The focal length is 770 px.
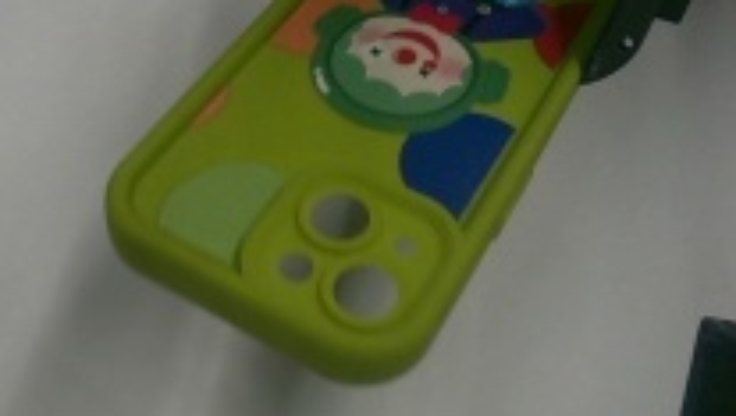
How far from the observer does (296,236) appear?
151 mm

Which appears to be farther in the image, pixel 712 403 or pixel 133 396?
pixel 133 396

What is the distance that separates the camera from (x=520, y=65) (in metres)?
0.185

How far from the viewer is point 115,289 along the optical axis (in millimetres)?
222

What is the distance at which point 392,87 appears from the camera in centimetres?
17.6

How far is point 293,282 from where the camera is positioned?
0.146 meters

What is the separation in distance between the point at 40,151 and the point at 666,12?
0.186 meters

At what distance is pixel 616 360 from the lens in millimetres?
235

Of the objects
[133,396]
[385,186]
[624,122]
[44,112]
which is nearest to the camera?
[385,186]

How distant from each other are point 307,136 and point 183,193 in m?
0.029

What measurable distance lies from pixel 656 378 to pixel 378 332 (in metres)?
0.125

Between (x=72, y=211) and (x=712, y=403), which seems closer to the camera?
(x=712, y=403)

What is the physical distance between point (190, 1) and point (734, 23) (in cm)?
21.1

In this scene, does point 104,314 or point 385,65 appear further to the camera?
point 104,314

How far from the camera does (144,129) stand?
0.261 m

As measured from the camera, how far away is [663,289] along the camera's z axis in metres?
0.253

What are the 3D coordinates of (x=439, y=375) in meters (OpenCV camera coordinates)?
(0.020, 0.048, 0.223)

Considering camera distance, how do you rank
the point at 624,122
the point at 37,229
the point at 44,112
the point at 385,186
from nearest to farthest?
the point at 385,186 → the point at 37,229 → the point at 44,112 → the point at 624,122

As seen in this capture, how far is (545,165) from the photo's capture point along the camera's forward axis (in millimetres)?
277

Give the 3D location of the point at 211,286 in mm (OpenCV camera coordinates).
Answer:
(-30, 15, 146)

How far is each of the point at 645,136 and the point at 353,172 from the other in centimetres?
16.4

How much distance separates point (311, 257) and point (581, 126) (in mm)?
168

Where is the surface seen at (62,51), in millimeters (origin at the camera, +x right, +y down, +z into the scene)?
(-113, -58, 278)
